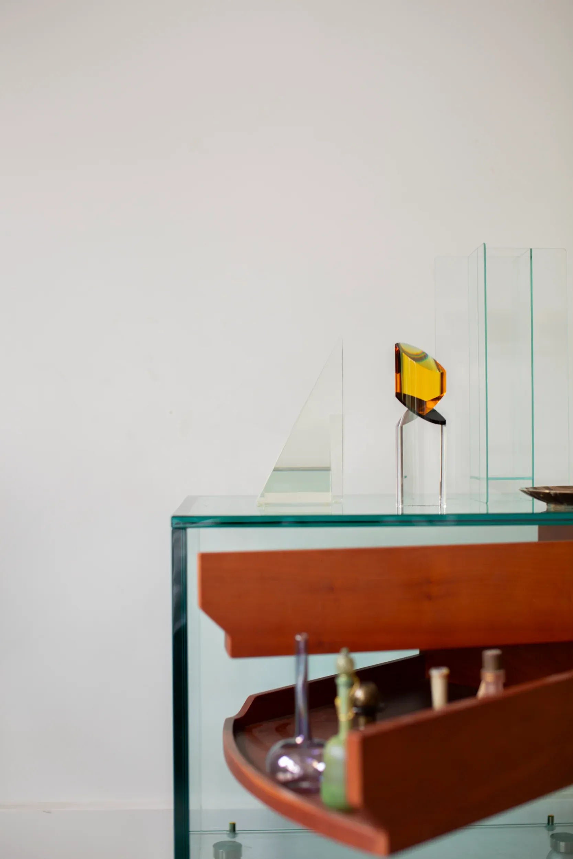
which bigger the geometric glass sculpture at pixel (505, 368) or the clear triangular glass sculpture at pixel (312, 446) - the geometric glass sculpture
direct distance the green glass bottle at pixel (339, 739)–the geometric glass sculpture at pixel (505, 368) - 0.6 m
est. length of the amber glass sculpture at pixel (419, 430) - 0.2 m
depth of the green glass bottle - 1.0 m
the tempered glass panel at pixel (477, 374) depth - 1.5 m
